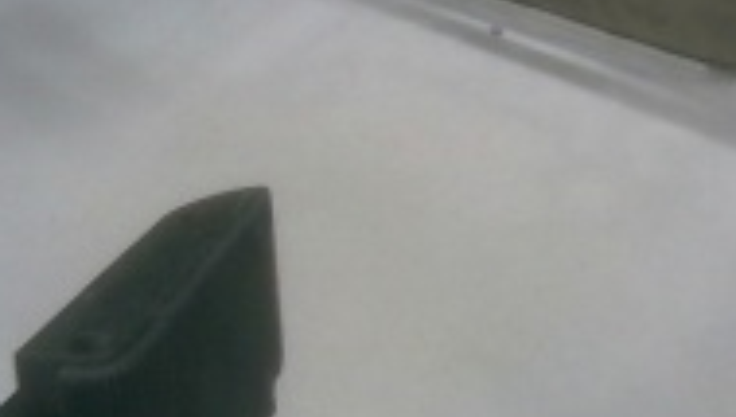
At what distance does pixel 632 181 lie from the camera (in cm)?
21.3

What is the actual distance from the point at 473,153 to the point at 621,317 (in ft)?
0.235

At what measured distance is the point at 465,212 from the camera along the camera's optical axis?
0.224 m

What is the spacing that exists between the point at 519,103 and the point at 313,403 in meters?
0.107

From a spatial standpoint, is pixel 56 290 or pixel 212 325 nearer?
pixel 212 325

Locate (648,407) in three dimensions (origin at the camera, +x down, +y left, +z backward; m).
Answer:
(0.041, -0.058, -0.169)

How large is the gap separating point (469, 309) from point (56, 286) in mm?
122

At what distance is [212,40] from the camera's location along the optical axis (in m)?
0.326

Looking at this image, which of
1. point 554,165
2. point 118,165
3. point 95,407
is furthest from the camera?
point 118,165

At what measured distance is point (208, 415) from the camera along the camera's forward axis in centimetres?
7.8

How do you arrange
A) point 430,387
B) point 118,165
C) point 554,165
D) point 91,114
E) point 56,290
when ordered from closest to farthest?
point 430,387 < point 554,165 < point 56,290 < point 118,165 < point 91,114

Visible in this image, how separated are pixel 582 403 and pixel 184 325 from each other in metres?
0.121

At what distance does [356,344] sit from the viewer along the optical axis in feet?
0.674

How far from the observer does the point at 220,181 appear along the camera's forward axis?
0.871ft

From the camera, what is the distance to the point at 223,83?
0.303 meters

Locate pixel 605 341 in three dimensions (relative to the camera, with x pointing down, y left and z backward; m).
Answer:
(0.029, -0.053, -0.184)

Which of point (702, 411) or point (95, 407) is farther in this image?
point (702, 411)

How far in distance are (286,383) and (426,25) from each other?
0.463 feet

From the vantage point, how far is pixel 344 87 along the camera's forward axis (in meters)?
0.280

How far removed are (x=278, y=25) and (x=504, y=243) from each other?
0.484 feet

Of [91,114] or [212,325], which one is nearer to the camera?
[212,325]

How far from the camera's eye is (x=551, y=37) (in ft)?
0.871

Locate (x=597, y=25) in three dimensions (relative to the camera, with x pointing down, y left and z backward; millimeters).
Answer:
(-57, -72, -256)
